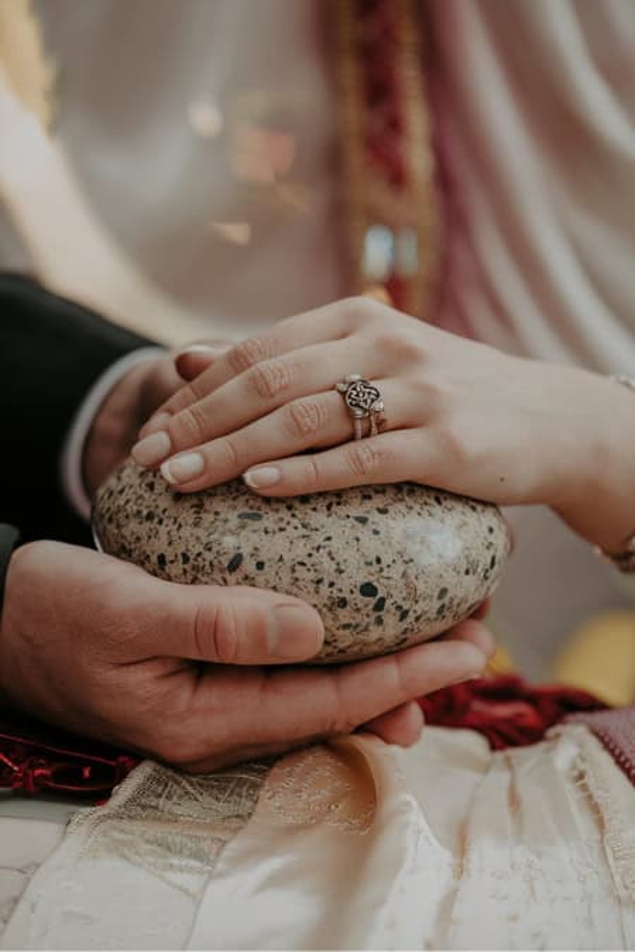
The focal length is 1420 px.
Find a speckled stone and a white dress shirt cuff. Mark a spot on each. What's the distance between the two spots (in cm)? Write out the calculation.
Speckled stone: pixel (319, 552), depth: about 45.7 cm
White dress shirt cuff: pixel (86, 422), depth: about 64.6 cm
Gap in the image plane: about 11.6 cm
Depth gap = 64.6 - 45.7 = 18.9 cm
Straight-line distance = sqrt(gap in the image plane^2 + depth gap^2) = sqrt(11.6^2 + 18.9^2) = 22.2 cm
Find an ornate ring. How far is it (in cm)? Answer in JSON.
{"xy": [363, 404], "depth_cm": 48.0}
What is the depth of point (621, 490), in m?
0.57
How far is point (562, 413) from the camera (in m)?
0.54
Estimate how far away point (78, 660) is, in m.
0.46
